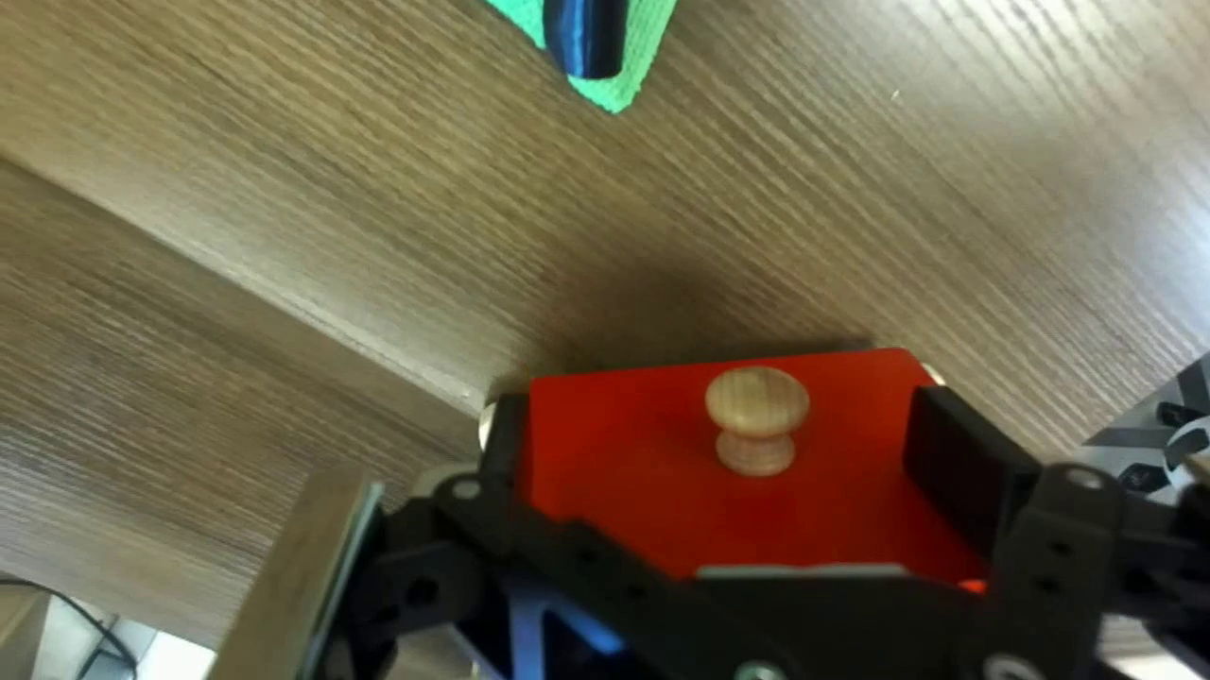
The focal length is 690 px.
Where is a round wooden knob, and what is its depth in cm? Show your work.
Pixel: (758, 402)
Opposite edges: (714, 421), (803, 421)
Apparent span = 803 - 714 = 89 px
Physical span ≈ 2.1 cm
Distance from the camera = focal length · physical span / apparent span = 690 · 2.1 / 89 = 16.3 cm
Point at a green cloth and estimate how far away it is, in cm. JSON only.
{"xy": [611, 93], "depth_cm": 18.2}
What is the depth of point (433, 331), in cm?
22.2
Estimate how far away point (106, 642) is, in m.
1.43
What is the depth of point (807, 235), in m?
0.21
